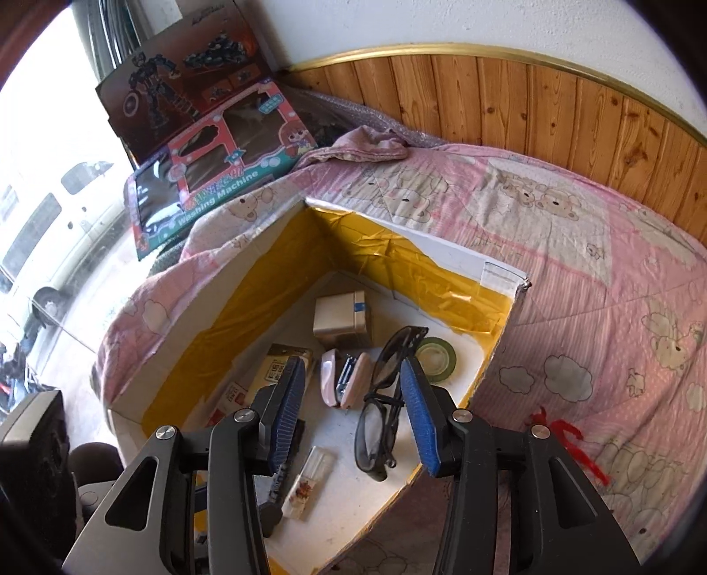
Width of the pink stapler please. (in inches) Round it. Answer: 2 inches
Which one is closer up, the pink stapler or the pink quilt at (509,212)? Answer: The pink stapler
Could you tell me how far apart the pink stapler at (344,374) and the pink quilt at (509,212) really are? (in inches) Round it. Answer: 13 inches
